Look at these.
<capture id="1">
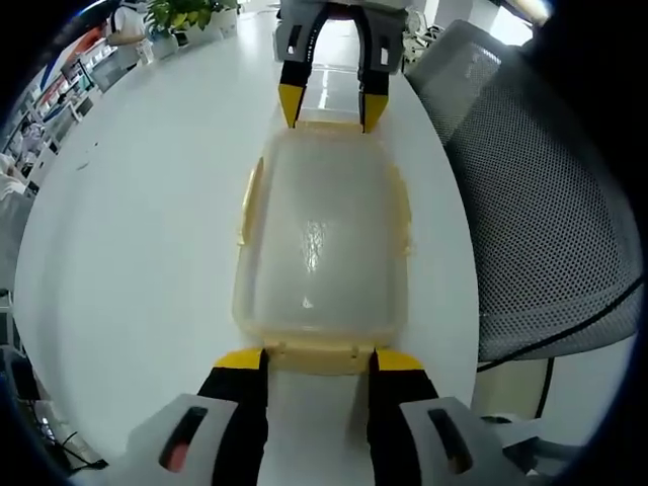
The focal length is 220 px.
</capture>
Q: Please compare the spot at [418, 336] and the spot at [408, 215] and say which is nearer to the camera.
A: The spot at [418, 336] is closer to the camera.
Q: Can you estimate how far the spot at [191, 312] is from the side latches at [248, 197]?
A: About 9.6 centimetres.
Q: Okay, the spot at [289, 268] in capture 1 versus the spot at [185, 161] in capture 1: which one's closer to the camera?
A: The spot at [289, 268] in capture 1 is the nearer one.
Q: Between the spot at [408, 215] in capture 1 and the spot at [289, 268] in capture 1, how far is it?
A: It comes to 10.0 centimetres.
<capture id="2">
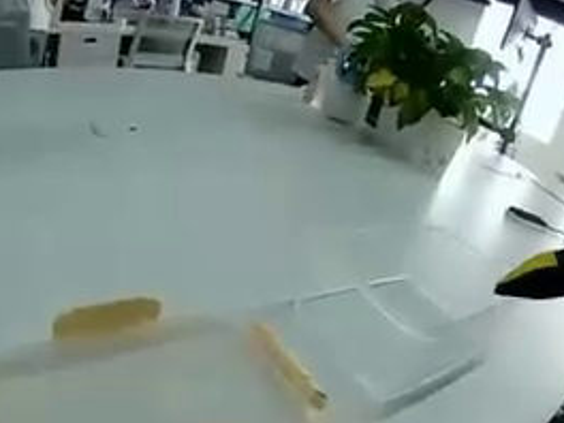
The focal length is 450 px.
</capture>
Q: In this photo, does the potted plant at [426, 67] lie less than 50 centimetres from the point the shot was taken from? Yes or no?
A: no
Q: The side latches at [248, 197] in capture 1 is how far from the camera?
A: I'd say 15.7 centimetres.
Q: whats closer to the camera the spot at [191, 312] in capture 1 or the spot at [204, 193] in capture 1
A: The spot at [191, 312] in capture 1 is in front.
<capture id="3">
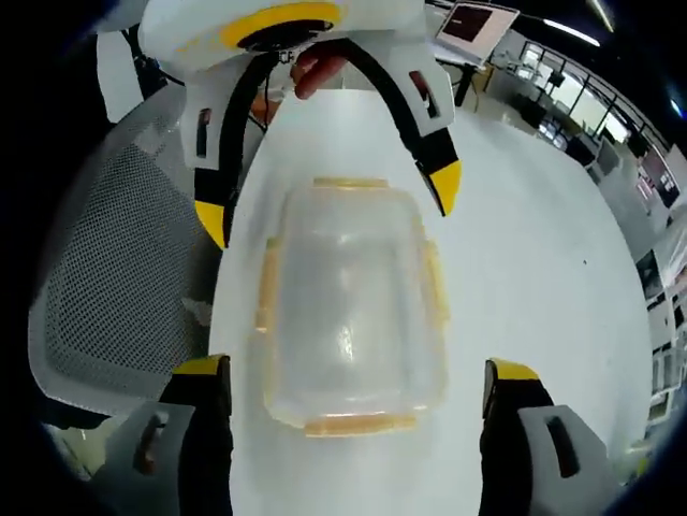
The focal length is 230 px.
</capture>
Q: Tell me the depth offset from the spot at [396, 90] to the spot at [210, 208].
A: By about 3.2 centimetres.
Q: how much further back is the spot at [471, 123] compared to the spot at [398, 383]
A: 26.8 centimetres farther.
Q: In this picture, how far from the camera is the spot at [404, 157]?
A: It's roughly 32.1 centimetres from the lens.
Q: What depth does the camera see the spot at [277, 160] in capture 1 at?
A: It's 17.1 centimetres away.
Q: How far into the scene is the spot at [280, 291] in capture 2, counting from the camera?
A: The camera is 33.5 centimetres from the spot at [280, 291] in capture 2.
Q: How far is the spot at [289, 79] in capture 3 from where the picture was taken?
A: It's 61.1 centimetres away.
